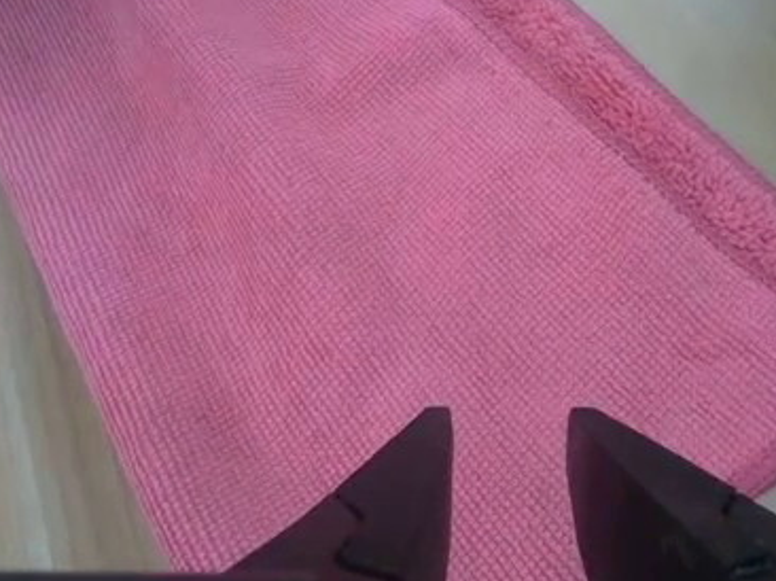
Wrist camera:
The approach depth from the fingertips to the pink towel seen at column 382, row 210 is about 80 millimetres.
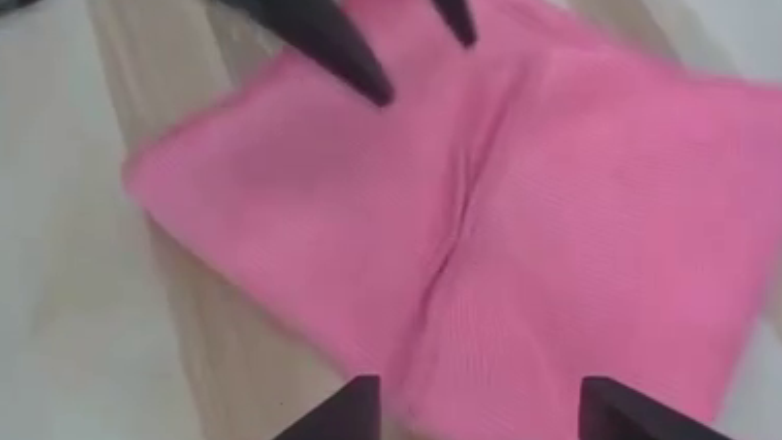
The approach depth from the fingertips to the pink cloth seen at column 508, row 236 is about 100 millimetres.
